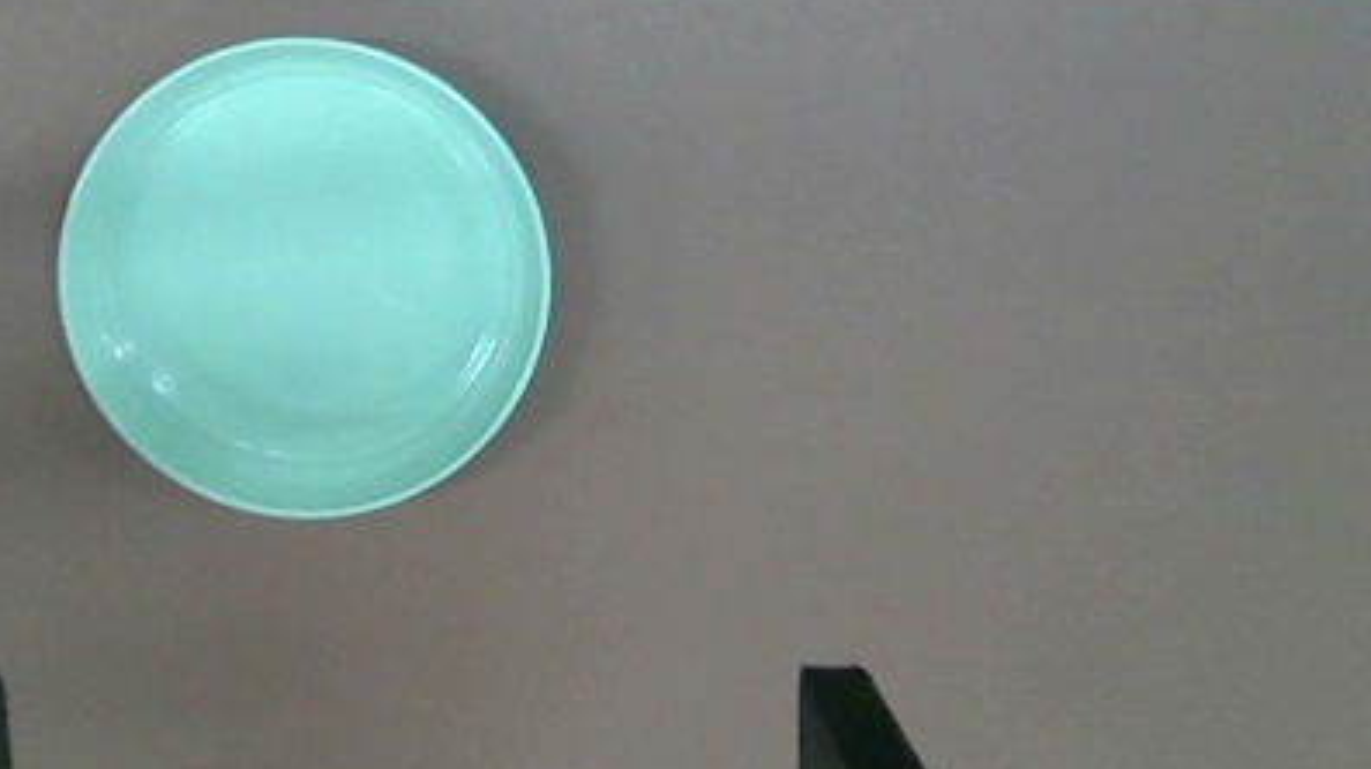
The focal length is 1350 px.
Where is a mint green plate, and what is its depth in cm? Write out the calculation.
Position in the image: (302, 237)
Endpoints: (60, 278), (548, 278)
Apparent size = 548 − 60 = 488 px
True size ≈ 19.7 cm
Distance = focal length × true size / apparent size = 1350 × 19.7 / 488 = 54.5 cm
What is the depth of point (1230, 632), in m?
0.592
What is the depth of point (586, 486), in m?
0.581
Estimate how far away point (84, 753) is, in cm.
60.0
